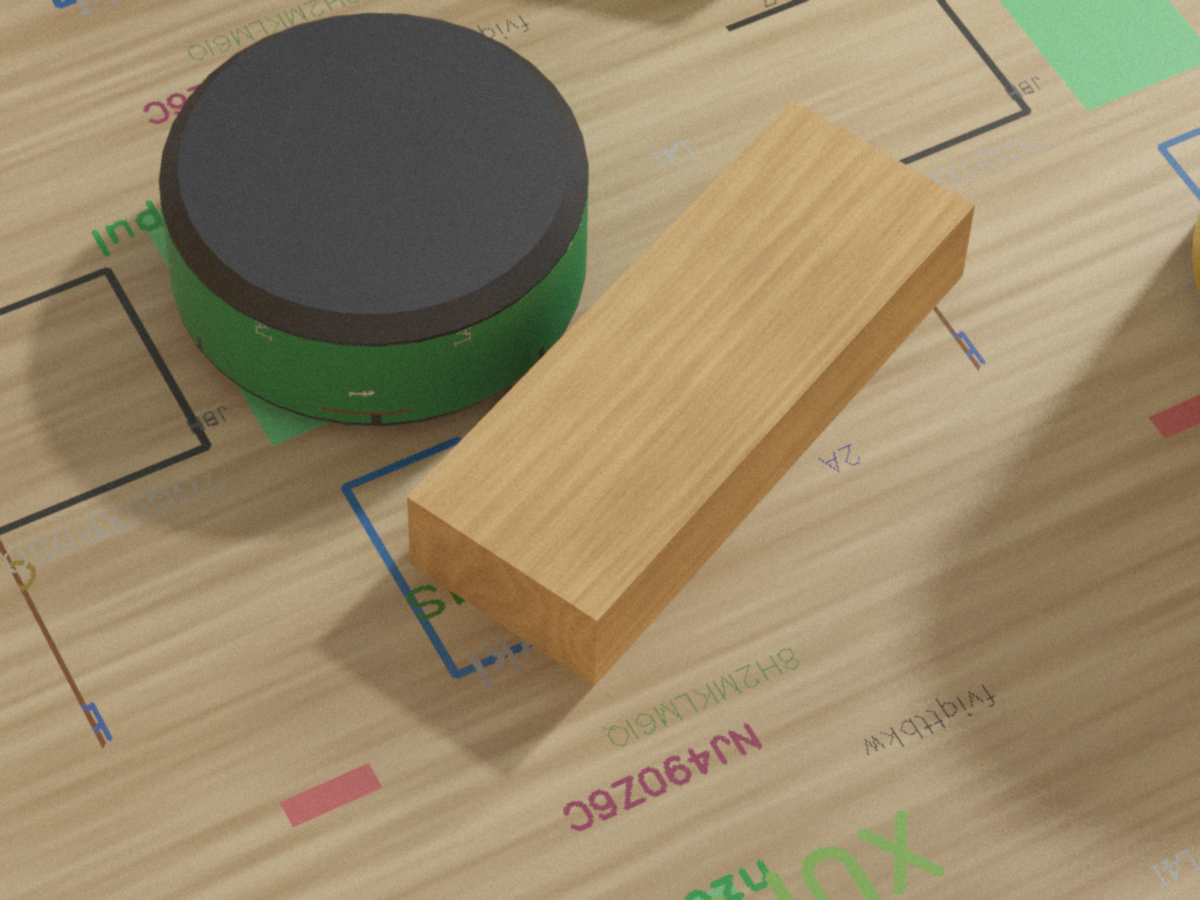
1. Along the viewing direction, how far away is the block at pixel [688, 390] in inches?
26.3 inches
2. Along the viewing direction, how far away is the spot at pixel [624, 357] in inches?
26.5 inches
3. Along the viewing direction, how far away is the can at pixel [375, 217] in inches?
26.6 inches
4. Along the viewing direction, how far away is the spot at pixel [346, 444] in inches?
27.1 inches
